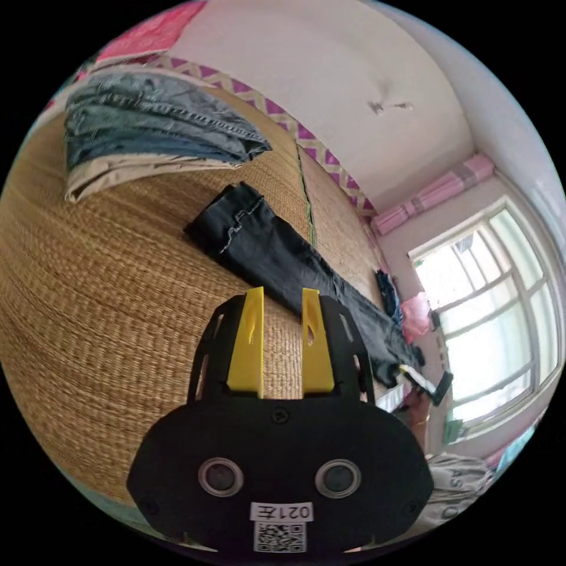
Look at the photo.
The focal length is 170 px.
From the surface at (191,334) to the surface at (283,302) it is 7 in.
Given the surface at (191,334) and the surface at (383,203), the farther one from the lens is the surface at (383,203).
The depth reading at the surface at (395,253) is 82 in.
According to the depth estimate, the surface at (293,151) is 42 in from the camera.
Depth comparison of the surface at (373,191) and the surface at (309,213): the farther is the surface at (373,191).
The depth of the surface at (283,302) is 13 in.
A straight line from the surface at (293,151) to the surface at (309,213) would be 35 in long.
